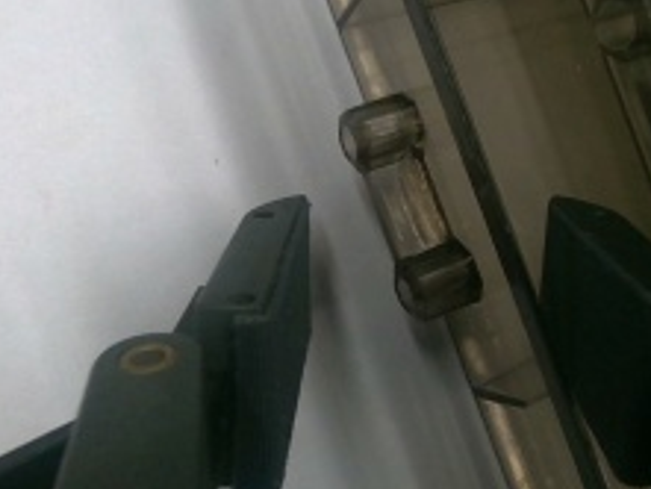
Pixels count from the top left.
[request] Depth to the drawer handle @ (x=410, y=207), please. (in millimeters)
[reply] 97
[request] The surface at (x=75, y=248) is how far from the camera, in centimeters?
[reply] 10.4
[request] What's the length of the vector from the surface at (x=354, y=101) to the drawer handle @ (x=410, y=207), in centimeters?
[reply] 3.2
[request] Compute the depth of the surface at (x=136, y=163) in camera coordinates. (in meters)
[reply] 0.108
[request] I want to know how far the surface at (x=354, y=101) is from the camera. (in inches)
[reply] 4.7
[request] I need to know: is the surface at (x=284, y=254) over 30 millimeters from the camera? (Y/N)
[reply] Y
